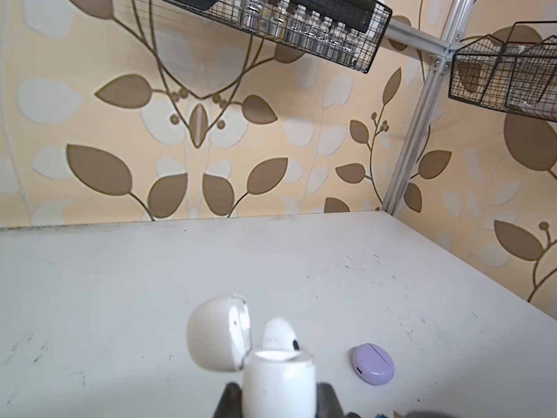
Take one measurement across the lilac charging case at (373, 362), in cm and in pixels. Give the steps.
True size ≈ 4.6 cm
Edges: (358, 375), (386, 352)
Size in the image = sqrt((386 - 358)^2 + (375 - 352)^2) = 36 px
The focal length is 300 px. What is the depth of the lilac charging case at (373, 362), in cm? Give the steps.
Depth = focal length * true size / size in the image = 300 * 4.6 / 36 = 38.3 cm
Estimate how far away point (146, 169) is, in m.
0.567
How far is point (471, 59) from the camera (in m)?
0.669
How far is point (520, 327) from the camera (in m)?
0.511
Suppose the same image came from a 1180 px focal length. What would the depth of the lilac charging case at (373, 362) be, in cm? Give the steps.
Depth = focal length * true size / size in the image = 1180 * 4.6 / 36 = 150.8 cm
